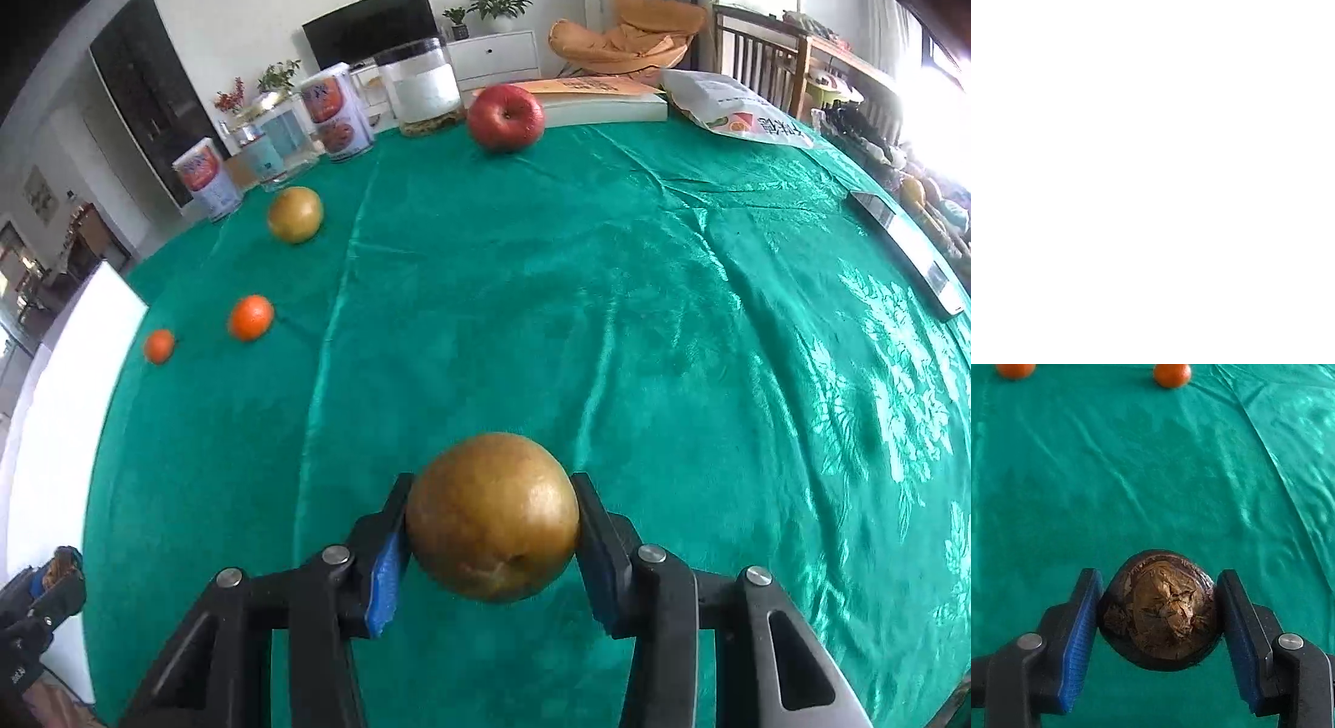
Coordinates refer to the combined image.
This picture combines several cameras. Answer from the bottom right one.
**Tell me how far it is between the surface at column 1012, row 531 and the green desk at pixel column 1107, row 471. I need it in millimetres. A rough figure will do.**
79

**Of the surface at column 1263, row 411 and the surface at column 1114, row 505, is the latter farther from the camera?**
nope

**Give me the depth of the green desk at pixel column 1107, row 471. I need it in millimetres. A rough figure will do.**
224

